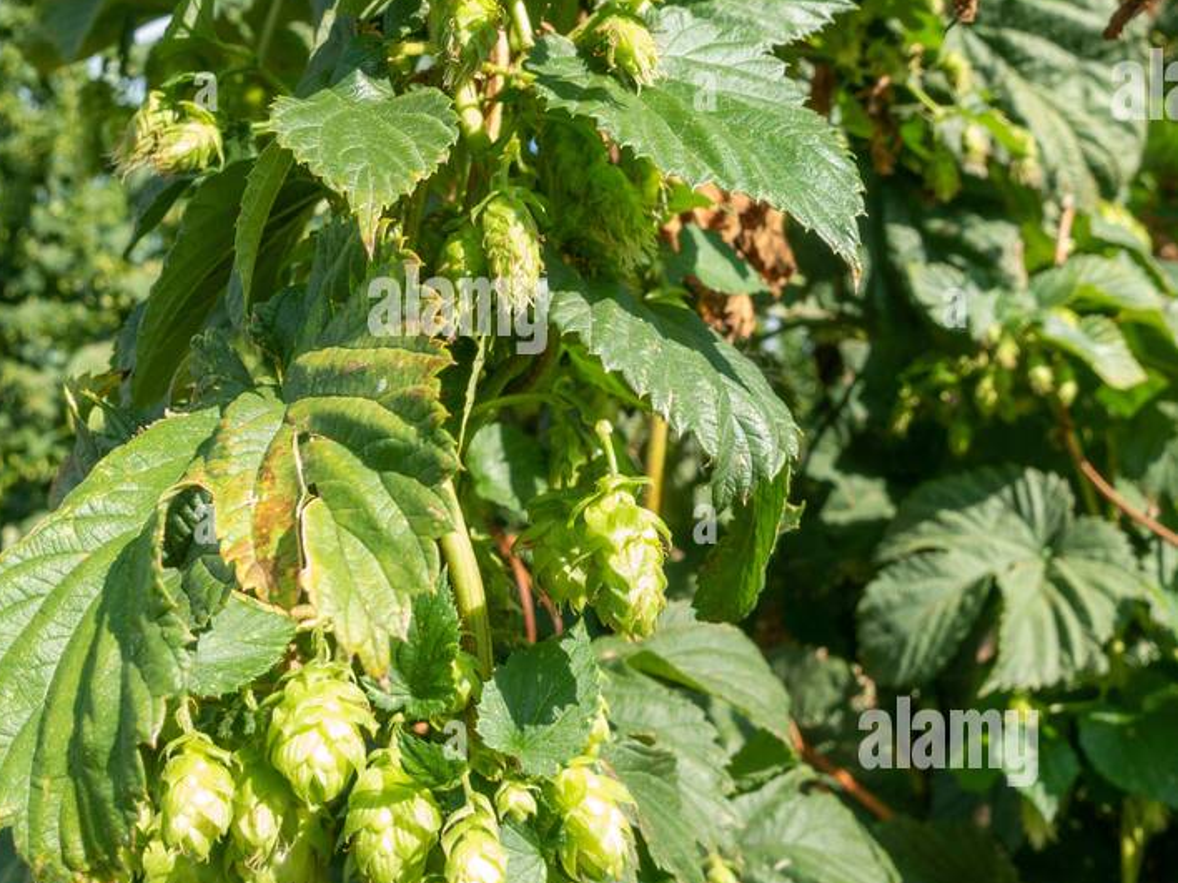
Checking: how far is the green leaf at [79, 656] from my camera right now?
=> 0.472 meters
